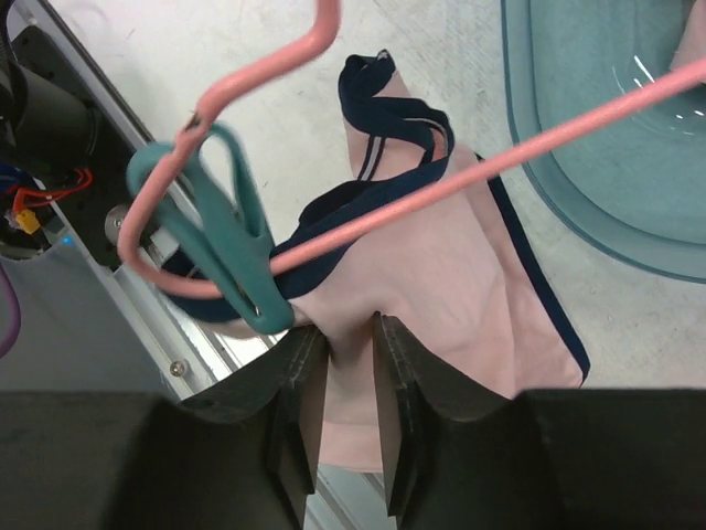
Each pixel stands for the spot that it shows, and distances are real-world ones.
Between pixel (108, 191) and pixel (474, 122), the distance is 25.5 cm.
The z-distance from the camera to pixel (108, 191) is 30.8 cm.
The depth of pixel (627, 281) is 24.2 cm.
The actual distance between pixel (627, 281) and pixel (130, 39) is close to 37.8 cm.
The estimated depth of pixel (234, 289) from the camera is 10.9 cm.
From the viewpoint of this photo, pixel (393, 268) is 15.4 cm away.
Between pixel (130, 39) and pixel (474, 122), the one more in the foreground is pixel (474, 122).
